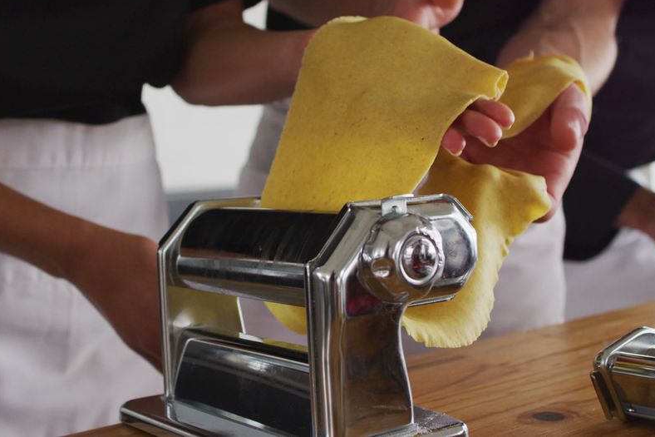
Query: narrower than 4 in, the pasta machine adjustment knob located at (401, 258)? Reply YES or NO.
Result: YES
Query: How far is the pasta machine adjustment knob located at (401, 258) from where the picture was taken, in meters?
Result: Around 0.925 m.
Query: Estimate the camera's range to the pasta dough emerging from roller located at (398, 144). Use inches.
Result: Roughly 38.4 in from the viewpoint.
